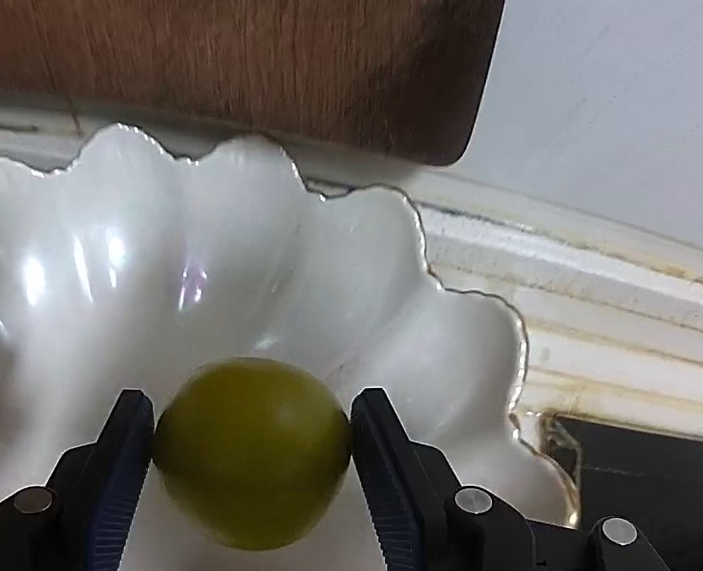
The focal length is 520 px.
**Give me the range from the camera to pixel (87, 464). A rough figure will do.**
Roughly 0.08m

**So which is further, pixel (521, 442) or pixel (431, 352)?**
Pixel (431, 352)

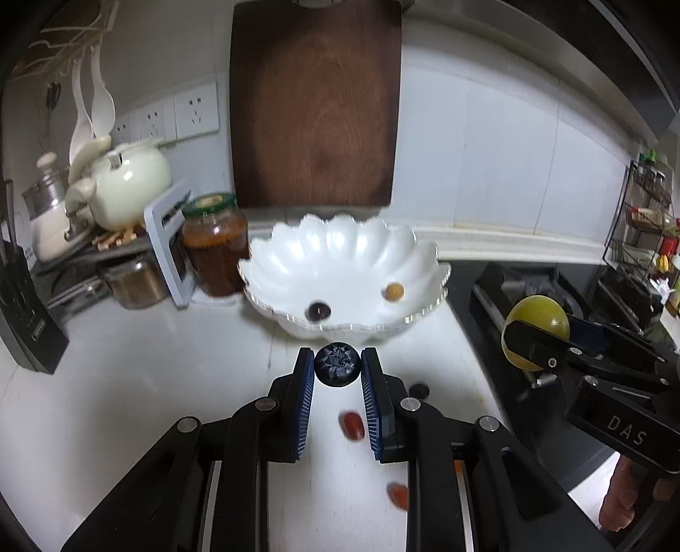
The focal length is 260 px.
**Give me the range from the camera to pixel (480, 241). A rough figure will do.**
Roughly 0.51m

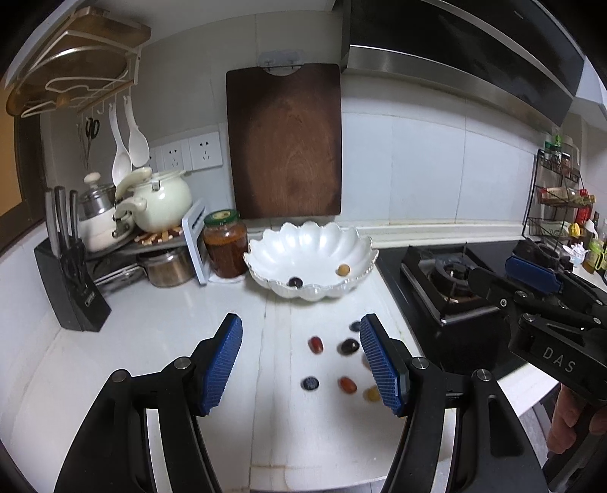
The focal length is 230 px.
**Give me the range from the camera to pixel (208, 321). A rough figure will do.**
Roughly 0.41m

